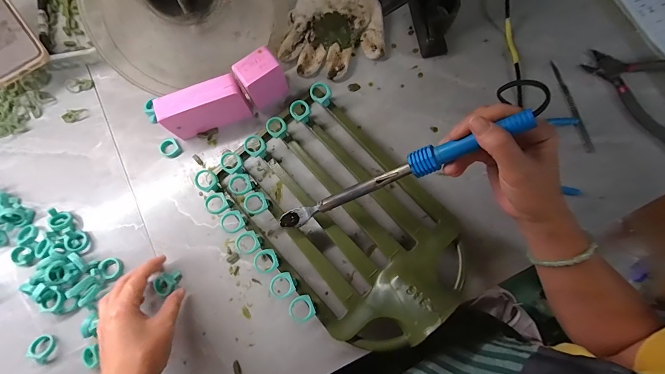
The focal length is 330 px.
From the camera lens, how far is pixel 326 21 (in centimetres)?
50.6

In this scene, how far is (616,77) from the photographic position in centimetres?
47.1

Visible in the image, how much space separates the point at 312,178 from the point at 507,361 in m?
0.297

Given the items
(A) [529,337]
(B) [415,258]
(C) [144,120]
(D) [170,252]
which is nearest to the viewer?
(B) [415,258]

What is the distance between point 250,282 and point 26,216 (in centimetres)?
32.7

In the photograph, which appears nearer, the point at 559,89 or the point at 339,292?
the point at 339,292

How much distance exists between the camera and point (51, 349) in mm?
416

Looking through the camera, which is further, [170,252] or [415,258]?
[170,252]

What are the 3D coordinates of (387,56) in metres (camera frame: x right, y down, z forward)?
(0.083, -0.195, 0.495)

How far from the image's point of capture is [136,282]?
1.209 ft

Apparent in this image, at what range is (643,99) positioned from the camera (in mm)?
462

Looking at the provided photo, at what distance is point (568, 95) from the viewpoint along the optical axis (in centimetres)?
47.5

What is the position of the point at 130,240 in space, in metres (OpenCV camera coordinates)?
(-0.274, 0.072, 0.445)

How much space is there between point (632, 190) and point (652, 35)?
248 millimetres

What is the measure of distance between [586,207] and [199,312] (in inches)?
20.47

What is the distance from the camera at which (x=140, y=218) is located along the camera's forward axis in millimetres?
454

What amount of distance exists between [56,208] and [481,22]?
68.1cm

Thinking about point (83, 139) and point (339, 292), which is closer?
point (339, 292)

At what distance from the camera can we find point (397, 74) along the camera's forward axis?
49.0cm

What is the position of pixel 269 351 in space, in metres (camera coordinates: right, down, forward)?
(-0.078, 0.204, 0.408)

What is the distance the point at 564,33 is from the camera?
0.483m

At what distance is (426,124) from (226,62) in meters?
0.302

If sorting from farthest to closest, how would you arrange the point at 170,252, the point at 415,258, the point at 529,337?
1. the point at 529,337
2. the point at 170,252
3. the point at 415,258
